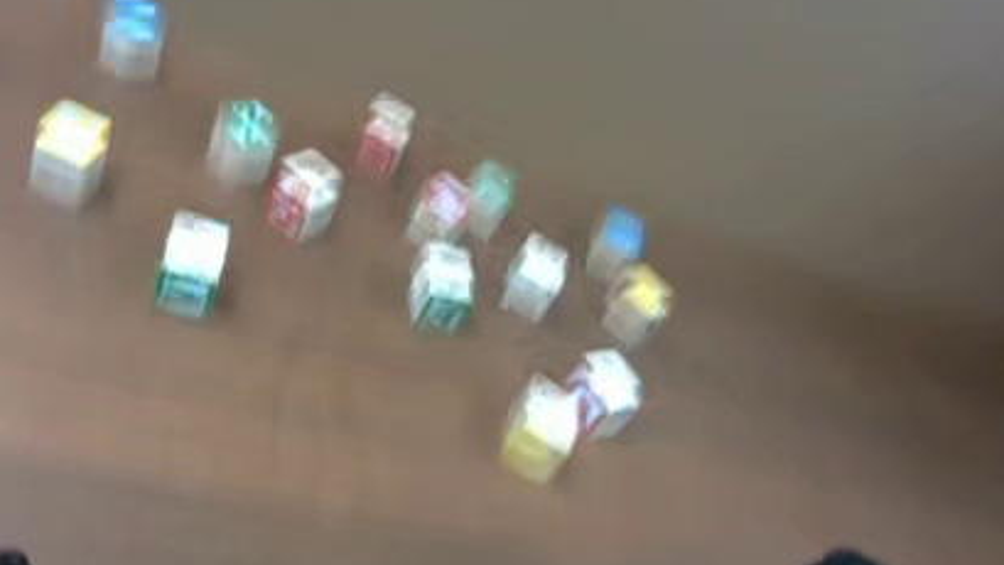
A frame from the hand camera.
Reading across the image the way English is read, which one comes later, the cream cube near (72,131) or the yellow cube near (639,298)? the yellow cube
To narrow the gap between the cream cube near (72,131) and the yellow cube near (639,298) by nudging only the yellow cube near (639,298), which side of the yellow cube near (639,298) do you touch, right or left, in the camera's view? right
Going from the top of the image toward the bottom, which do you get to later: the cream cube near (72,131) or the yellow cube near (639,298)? the yellow cube
